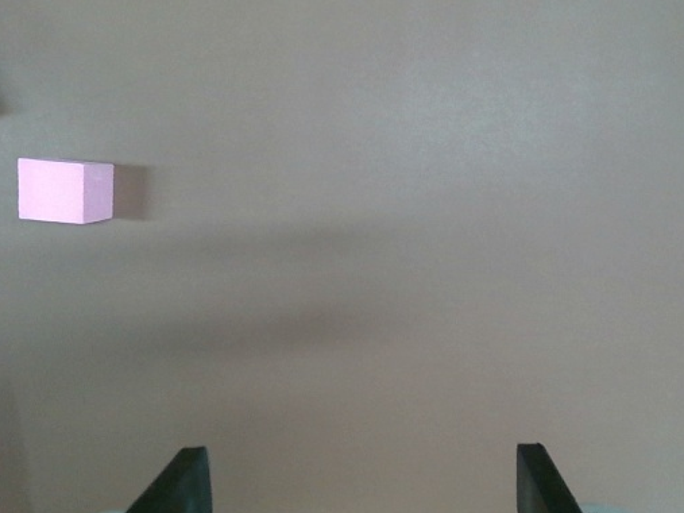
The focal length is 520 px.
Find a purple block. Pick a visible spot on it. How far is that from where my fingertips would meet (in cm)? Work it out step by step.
Where the fingertips would meet: at (365, 451), depth ≈ 16.4 cm
Purple block: at (60, 191), depth ≈ 49.6 cm
Ahead = object depth - fingertip depth = 49.6 - 16.4 = 33.2 cm
Right of the fingertips ≈ -31.5 cm
Down from the fingertips ≈ -12.7 cm
Total distance = √(ahead² + right² + down²) = √(33.2² + (-31.5)² + (-12.7)²) = 47.5 cm
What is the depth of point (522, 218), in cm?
57.6
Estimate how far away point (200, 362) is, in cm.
59.6
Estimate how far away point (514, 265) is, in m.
0.585
